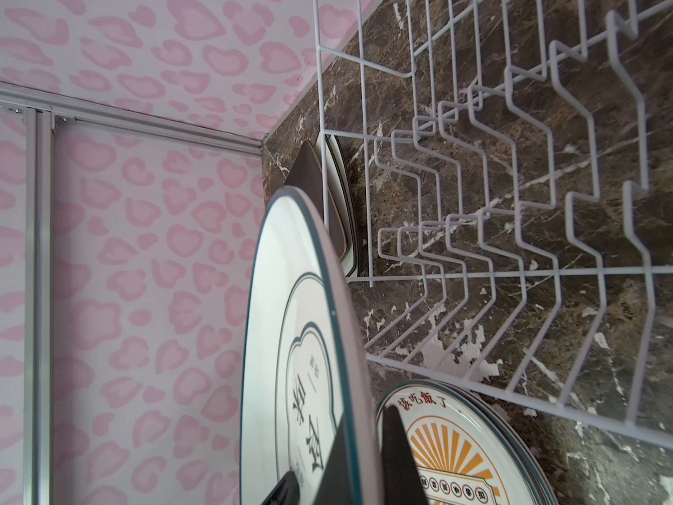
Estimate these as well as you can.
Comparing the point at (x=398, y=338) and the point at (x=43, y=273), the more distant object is the point at (x=43, y=273).
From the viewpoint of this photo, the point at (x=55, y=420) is 0.565 m away.
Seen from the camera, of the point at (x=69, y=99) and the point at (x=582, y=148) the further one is the point at (x=69, y=99).
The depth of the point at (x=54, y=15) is 0.455 m.
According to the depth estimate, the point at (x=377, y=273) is 0.406 m from the camera.
